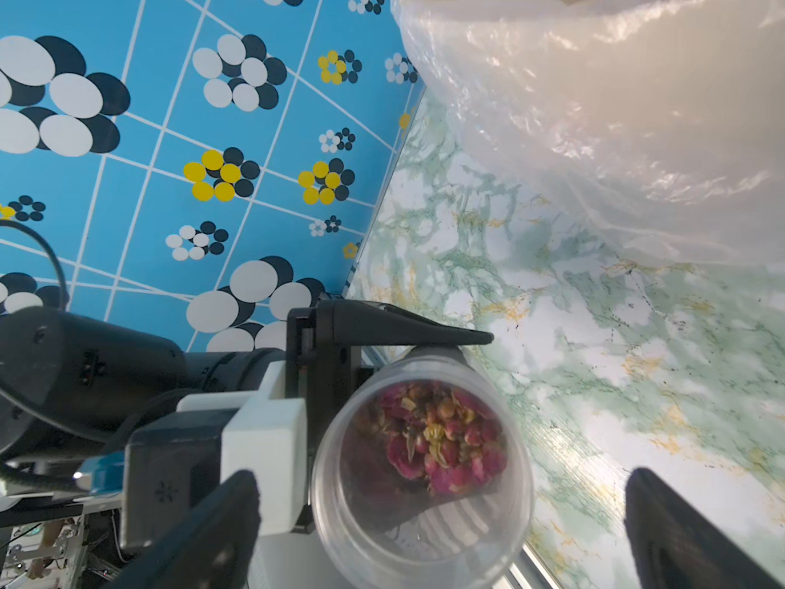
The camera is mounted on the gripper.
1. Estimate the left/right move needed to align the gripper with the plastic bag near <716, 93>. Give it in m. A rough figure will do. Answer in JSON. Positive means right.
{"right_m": 0.07}
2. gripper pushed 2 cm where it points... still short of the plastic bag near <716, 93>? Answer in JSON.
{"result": true}
